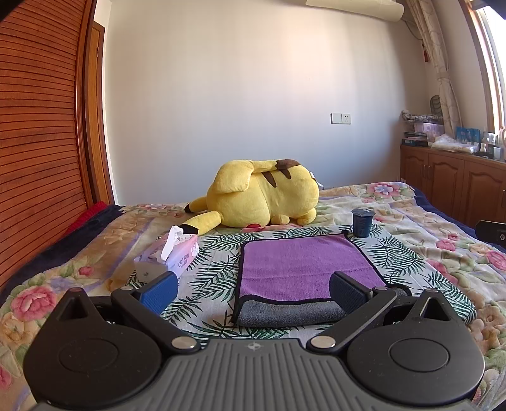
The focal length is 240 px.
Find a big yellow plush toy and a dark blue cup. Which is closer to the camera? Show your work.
Big yellow plush toy: at (246, 193), depth ~ 73.2 cm
Dark blue cup: at (362, 216), depth ~ 57.5 cm
Compare the depths: 57.5 < 73.2
Closer to the camera: dark blue cup
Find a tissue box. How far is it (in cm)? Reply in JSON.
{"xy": [150, 264], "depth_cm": 42.1}
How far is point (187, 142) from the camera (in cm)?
165.0
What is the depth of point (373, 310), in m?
0.070
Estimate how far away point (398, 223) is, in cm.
70.8
